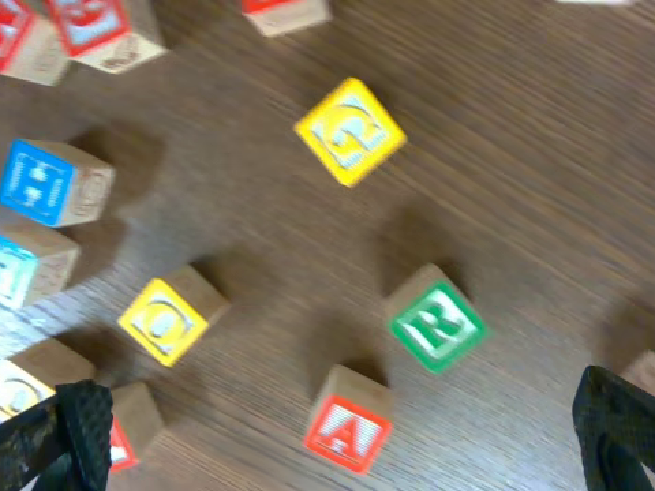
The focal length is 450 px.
How do I reposition the tool tip sideways and up or down so it's aimed at the yellow-framed block @ (351,134)? Measure in mm. Format: JSON Count right and up as positive.
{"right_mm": 9, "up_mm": 36}

How far ahead of your fingertips is the yellow-framed block @ (351,134), counting only the way the gripper faces? Measure in mm. Format: JSON
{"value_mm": 103}

Give me the depth of the blue block @ (38,175). Measure in mm. Format: JSON
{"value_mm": 190}

Estimate the vertical offset, in the gripper frame, from the end-effector axis to the blue block @ (38,175). Measure in mm. Format: JSON Positive means up.
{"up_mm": 16}

hmm, the blue block @ (38,175)... left of my hand or right? Format: JSON
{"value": "left"}

